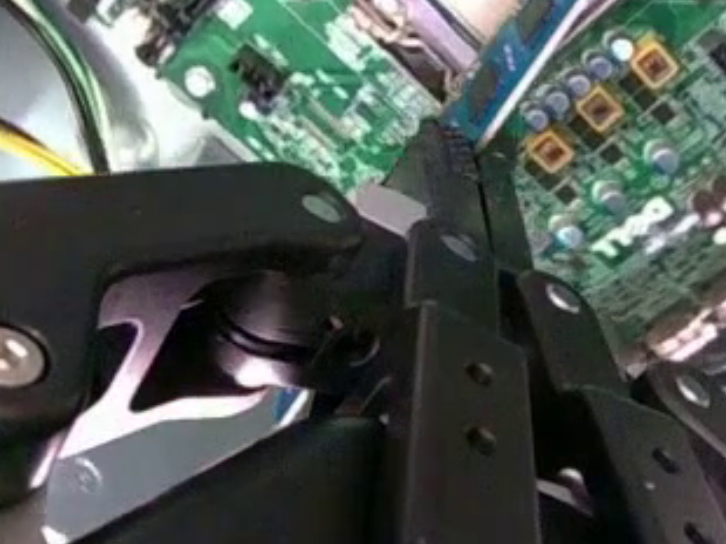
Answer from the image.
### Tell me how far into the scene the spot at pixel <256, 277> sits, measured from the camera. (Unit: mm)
~110 mm

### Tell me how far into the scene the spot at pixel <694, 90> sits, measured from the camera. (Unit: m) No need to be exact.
~0.26 m

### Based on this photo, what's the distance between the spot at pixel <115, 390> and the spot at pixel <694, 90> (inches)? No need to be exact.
~8 in

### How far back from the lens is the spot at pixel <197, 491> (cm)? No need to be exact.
~8 cm

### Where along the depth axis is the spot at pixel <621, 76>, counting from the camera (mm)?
~254 mm

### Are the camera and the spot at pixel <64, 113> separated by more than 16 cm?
Yes

